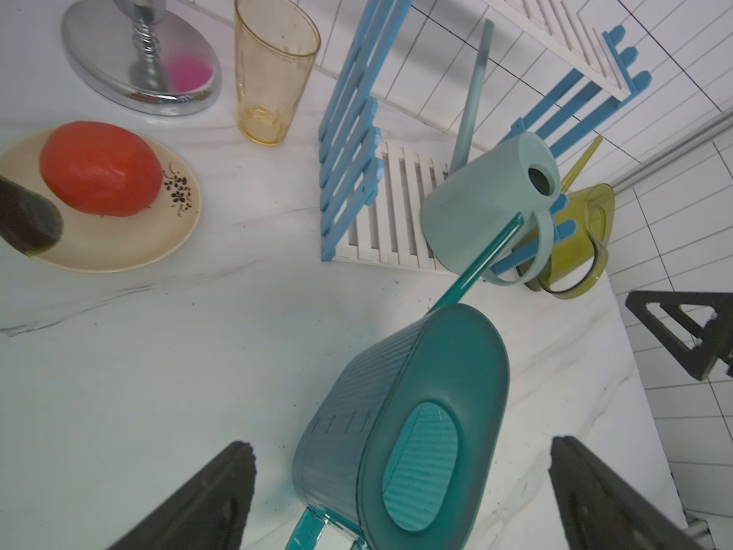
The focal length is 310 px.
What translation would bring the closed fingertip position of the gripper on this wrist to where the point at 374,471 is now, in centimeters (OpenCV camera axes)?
(-0.2, 5.6, 8.4)

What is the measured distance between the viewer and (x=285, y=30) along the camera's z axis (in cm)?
35.4

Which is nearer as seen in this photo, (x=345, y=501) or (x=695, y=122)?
(x=345, y=501)

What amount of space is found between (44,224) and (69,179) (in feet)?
0.17

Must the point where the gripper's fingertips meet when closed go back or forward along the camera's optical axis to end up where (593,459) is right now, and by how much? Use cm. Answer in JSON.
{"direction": "back", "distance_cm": 2.2}

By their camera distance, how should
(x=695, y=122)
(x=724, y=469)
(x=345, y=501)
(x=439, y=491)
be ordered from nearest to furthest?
(x=345, y=501), (x=439, y=491), (x=724, y=469), (x=695, y=122)

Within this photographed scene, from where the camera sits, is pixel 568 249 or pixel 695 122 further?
pixel 695 122

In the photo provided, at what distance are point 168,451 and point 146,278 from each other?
149mm

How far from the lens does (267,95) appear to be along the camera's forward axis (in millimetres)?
351

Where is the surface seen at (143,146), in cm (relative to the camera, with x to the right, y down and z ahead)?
(-20.3, -11.0, 29.8)

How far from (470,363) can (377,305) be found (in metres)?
0.20

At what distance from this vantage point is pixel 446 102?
60.3cm

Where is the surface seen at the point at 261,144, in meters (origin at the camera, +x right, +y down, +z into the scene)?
(-0.137, -0.162, 0.420)

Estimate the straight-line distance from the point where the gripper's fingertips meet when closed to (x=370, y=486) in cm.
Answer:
10.2

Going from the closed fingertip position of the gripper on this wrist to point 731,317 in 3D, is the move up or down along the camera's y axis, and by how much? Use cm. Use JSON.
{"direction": "up", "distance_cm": 2.0}

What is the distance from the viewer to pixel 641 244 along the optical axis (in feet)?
2.27

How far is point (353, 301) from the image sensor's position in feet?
1.32

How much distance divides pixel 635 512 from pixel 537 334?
0.55 m

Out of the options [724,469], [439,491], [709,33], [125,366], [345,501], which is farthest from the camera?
[724,469]

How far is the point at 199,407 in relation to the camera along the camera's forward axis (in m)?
0.29

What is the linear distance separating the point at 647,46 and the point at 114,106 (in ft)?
2.63

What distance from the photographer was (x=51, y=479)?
24.5 cm

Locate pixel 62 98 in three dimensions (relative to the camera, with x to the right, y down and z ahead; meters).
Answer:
(-0.310, -0.169, 0.341)

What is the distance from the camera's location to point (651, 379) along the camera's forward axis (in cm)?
64.6

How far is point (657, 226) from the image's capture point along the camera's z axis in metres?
0.67

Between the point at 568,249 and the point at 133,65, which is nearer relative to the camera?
the point at 133,65

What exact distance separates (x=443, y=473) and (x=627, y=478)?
55.4 centimetres
